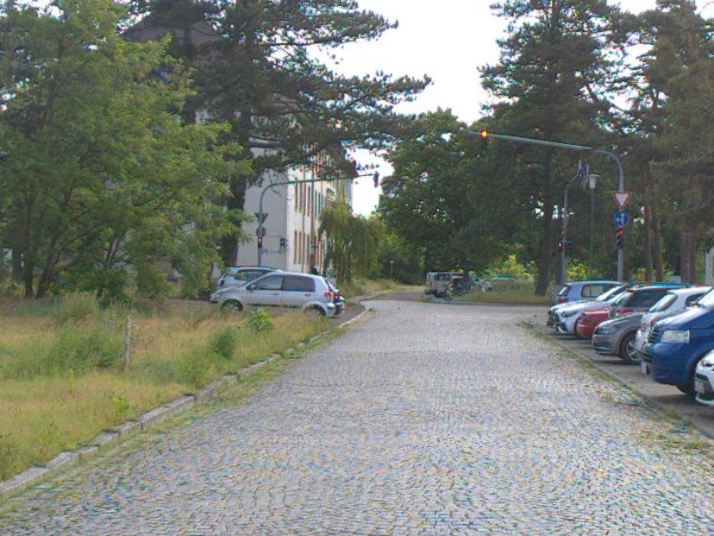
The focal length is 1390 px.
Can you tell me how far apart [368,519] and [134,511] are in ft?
5.38

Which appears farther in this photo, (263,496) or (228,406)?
(228,406)

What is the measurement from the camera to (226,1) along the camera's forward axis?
66.6 metres

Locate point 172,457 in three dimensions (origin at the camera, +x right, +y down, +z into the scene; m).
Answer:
(-1.65, 1.62, 12.71)

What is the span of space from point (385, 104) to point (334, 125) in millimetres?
6486

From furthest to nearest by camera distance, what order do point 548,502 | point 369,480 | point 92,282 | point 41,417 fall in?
1. point 92,282
2. point 41,417
3. point 369,480
4. point 548,502

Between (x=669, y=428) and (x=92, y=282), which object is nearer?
(x=669, y=428)

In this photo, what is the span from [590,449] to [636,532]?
15.1ft

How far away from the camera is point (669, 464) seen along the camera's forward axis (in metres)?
12.3

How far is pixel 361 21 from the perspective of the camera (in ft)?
214

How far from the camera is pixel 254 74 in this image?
59441 millimetres

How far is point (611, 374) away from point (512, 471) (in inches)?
556

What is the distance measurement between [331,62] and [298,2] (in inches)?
162

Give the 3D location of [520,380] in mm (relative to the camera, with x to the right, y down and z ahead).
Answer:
(2573, 1689, 21817)

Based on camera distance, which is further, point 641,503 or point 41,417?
point 41,417

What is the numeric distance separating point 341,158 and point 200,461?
5429 cm

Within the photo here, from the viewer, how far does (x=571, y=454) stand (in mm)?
12700

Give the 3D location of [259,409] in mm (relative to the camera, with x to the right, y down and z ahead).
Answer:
(-1190, 1651, 17148)

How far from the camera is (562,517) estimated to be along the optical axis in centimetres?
910

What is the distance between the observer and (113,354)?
62.8 feet

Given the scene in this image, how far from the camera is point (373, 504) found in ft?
31.4

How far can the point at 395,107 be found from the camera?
207ft

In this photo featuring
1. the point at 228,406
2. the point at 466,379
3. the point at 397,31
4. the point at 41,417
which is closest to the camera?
the point at 41,417
